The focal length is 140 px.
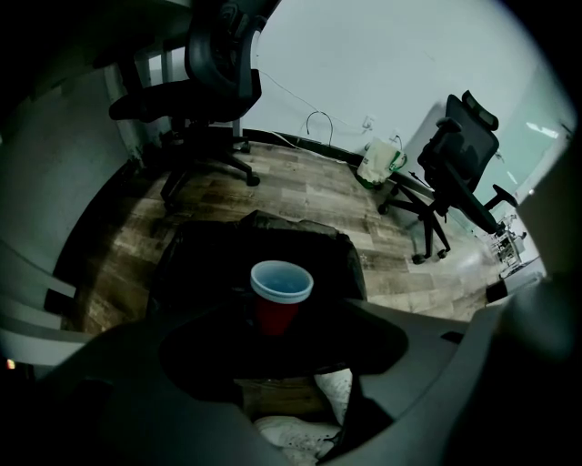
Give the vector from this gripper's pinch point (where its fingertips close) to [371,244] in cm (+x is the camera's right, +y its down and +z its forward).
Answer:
(38.5, 0.3, 50.8)

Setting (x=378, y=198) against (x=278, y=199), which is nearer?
(x=278, y=199)

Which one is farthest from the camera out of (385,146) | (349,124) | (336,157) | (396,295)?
(336,157)

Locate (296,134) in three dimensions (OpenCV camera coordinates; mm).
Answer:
(42, -730, 892)

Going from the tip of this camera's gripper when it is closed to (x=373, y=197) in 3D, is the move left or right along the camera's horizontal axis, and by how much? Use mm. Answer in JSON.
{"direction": "right", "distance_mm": 560}

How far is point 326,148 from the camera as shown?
3.169ft

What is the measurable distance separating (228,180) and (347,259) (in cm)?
68.4

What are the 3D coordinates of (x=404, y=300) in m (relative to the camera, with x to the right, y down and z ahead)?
(0.516, 0.311, 0.487)

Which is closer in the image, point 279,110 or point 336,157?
point 279,110

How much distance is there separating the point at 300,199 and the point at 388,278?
56.2cm

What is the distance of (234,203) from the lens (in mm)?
579

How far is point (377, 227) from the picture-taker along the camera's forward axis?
69.7cm

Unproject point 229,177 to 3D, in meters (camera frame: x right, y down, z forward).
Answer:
(-0.324, -0.289, 0.662)

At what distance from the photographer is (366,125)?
77.6 centimetres

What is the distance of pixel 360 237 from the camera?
62.8 centimetres

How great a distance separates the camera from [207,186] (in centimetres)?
60.5

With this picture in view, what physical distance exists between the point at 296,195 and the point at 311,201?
81mm

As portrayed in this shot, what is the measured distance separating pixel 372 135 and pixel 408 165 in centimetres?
51.1

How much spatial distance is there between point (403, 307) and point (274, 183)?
2.837ft

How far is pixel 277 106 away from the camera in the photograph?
0.729 metres

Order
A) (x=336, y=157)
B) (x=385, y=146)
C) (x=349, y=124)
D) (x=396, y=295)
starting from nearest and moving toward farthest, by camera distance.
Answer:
1. (x=396, y=295)
2. (x=385, y=146)
3. (x=349, y=124)
4. (x=336, y=157)

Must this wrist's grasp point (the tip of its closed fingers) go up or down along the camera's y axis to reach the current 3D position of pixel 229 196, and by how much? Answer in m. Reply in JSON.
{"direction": "up", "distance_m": 0.224}

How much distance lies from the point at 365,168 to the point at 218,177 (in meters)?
0.928

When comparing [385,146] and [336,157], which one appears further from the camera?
[336,157]

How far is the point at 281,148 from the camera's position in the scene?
0.940 m

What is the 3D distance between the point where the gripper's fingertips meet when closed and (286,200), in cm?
57.9

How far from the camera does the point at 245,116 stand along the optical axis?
2.531ft
